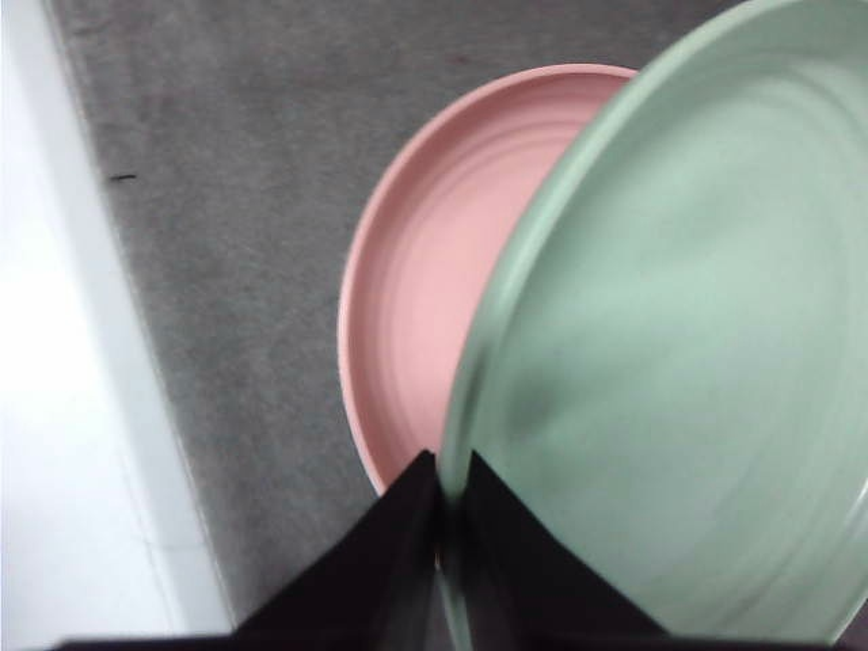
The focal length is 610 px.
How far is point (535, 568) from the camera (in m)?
0.078
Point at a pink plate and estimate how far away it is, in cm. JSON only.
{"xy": [441, 213], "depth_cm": 23.3}
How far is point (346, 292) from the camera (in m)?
0.201
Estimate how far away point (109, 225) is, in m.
0.217
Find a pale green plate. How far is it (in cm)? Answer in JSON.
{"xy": [661, 383], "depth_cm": 16.6}
